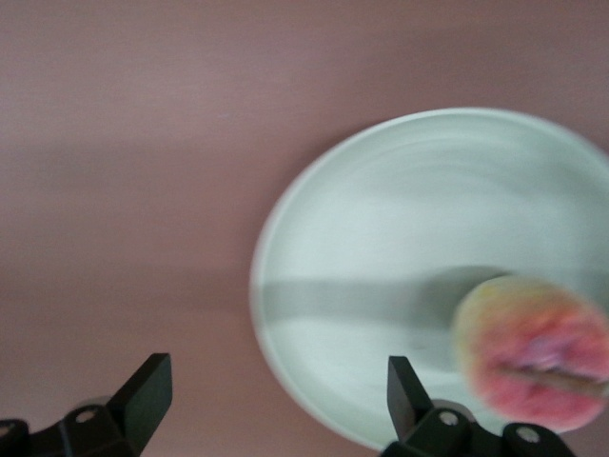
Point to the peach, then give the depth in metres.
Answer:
(533,349), 0.173 metres

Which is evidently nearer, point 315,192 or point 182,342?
point 315,192

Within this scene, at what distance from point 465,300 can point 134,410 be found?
0.175 metres

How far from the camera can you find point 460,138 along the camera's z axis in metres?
0.204

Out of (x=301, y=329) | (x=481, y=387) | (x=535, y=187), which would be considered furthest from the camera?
(x=301, y=329)

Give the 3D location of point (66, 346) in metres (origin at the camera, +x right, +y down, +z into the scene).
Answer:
(-0.196, 0.095, 0.297)

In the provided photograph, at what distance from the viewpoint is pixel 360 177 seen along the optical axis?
218mm

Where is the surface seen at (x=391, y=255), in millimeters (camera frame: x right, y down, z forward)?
(53, 16, 233)

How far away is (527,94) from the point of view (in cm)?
20.2

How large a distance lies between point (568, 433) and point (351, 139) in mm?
254

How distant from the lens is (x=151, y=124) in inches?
9.32

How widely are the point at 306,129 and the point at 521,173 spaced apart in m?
0.126

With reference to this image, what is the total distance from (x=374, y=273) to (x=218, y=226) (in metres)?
0.108

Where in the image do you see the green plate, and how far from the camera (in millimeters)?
(400, 219), 226 millimeters

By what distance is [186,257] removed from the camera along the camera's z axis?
259 millimetres

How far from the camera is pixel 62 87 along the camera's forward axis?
0.783 ft

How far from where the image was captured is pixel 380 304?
0.242m

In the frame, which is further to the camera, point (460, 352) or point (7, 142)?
point (7, 142)

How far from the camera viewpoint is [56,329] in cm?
29.4
